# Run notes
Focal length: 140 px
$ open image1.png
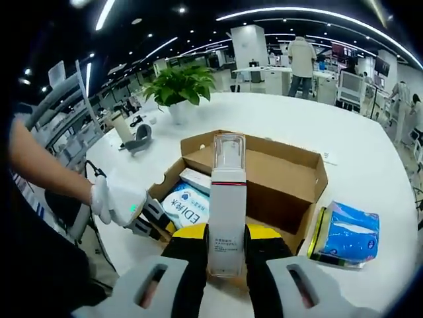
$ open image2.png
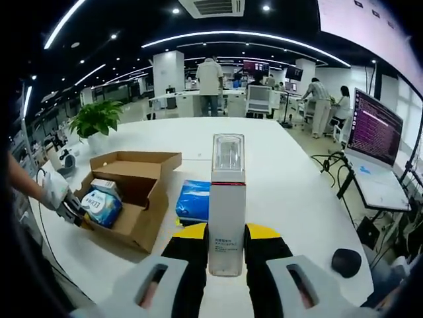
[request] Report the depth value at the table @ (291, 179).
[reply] 43.0 cm.
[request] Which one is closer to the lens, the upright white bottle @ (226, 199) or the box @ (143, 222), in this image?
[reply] The upright white bottle.
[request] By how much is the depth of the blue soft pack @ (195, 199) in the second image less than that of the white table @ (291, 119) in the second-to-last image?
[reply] 27.1 cm.
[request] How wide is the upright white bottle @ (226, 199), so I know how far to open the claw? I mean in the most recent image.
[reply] 2.7 cm.
